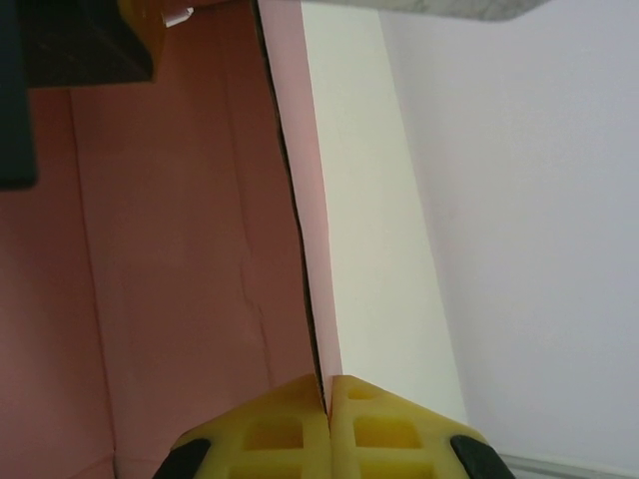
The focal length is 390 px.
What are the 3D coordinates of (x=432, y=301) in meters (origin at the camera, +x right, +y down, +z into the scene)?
(0.144, 0.081, 0.506)

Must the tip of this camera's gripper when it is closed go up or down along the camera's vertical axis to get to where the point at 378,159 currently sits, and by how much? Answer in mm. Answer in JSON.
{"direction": "up", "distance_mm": 118}

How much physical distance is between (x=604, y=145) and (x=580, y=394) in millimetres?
336

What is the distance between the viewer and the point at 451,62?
435 millimetres

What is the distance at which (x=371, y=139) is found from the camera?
0.39m

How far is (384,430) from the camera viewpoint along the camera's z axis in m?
0.07

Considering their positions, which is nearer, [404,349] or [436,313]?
[404,349]

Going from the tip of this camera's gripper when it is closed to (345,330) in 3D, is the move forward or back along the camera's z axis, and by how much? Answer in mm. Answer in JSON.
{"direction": "forward", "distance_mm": 219}

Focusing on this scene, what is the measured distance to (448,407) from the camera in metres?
0.52

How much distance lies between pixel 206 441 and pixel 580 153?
1.563ft

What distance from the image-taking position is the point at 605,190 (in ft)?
1.37

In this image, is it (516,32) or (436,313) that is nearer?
(516,32)

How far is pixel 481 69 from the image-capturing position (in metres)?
0.42

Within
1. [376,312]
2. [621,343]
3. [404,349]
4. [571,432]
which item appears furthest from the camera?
[571,432]

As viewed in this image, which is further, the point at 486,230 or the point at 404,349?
the point at 486,230

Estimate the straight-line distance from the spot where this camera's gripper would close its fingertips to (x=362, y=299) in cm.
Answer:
25.2

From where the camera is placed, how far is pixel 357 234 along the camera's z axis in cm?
34.7

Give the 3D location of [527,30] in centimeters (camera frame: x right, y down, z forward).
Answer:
(21.0, -21.3, 39.3)

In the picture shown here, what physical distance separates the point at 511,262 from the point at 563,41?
0.25 m

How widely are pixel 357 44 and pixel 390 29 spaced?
0.09 meters

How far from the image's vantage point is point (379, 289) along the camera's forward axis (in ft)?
1.23

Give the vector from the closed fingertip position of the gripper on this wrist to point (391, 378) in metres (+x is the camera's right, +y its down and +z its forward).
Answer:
(0.067, 0.100, 0.283)

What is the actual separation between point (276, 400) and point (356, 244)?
0.27 metres

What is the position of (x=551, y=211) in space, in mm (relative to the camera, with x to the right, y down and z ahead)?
(267, -33, 448)

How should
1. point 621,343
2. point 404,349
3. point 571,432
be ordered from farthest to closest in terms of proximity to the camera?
point 571,432
point 621,343
point 404,349

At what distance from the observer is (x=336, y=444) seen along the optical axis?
0.06 metres

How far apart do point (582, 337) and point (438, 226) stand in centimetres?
22.8
